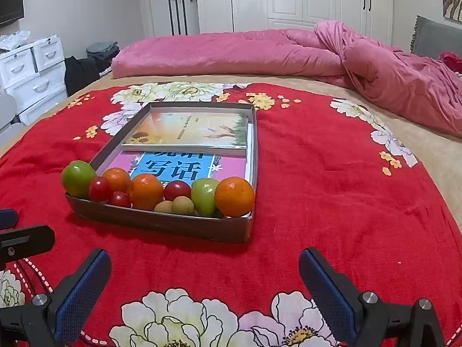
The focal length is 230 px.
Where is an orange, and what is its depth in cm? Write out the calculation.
Pixel: (234, 194)
Edges: (214, 196), (254, 196)
Span in the image = 254 - 214 = 40 px
Physical span: about 3.6 cm
Depth = focal length * physical span / span in the image = 230 * 3.6 / 40 = 20.7 cm
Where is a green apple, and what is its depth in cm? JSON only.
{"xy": [77, 175], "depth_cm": 22.9}
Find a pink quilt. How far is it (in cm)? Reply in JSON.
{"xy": [335, 53], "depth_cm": 67.8}
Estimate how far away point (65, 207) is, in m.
0.266
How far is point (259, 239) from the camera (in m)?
0.221
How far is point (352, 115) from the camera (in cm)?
40.5
